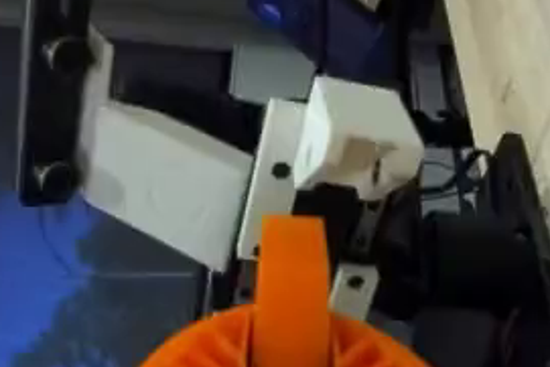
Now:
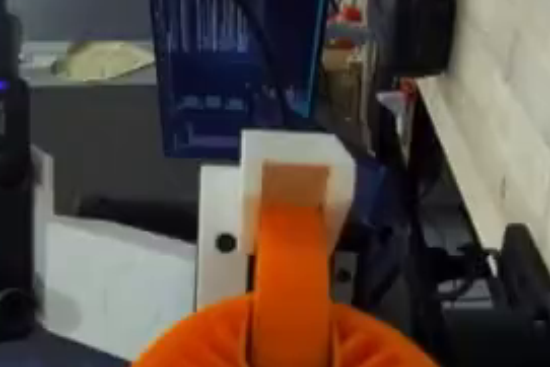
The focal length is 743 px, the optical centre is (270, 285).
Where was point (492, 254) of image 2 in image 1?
[484, 155]
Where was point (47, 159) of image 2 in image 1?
[103, 41]
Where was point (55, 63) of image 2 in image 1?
out of view
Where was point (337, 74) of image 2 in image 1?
out of view
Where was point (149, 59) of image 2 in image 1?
out of view
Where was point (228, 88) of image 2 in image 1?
out of view
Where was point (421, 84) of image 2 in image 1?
out of view
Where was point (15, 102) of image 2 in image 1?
out of view
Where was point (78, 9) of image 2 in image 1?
out of view
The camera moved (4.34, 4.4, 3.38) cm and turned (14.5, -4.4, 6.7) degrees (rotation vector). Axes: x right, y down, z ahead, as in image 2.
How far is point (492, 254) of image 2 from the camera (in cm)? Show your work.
Match in image 1: (484, 155)
Lens distortion: small
Corrected for the turn = (484, 155) rotated by (-14.5, 4.4, -6.7) degrees = (537, 316)
Disparity in y = 316 - 254 = 62 px
Pixels from centre = 316 - 285 = 31 px
Depth = (focal length * move down - pixels from centre * move ahead) / disparity = (743 * 4.4 - 31 * 3.38) / 62 = (3269.2 - 104.78) / 62 = 3164.42 / 62 = 51.0 cm
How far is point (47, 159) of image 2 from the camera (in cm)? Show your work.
Match in image 1: (103, 41)
Lens distortion: small
Corrected for the turn = (103, 41) rotated by (-14.5, 4.4, -6.7) degrees = (153, 255)
Disparity in x = 153 - 47 = 106 px
Pixels from centre = 153 - 270 = -117 px
Depth = (focal length * move right - pixels from centre * move ahead) / disparity = (743 * 4.34 - (-117) * 3.38) / 106 = (3224.62 - (-395.46)) / 106 = 3620.08 / 106 = 34.2 cm
